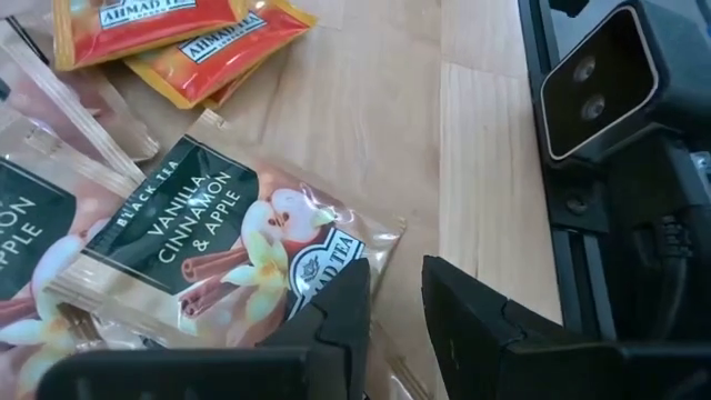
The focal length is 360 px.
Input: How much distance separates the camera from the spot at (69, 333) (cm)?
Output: roughly 8.4 cm
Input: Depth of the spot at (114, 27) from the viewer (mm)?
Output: roughly 113 mm
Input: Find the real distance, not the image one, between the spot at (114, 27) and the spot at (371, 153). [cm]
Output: roughly 9.2 cm
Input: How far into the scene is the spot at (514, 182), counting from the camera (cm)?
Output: roughly 13.7 cm
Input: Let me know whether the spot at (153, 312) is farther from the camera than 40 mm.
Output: yep
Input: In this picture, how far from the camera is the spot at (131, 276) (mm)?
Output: roughly 89 mm
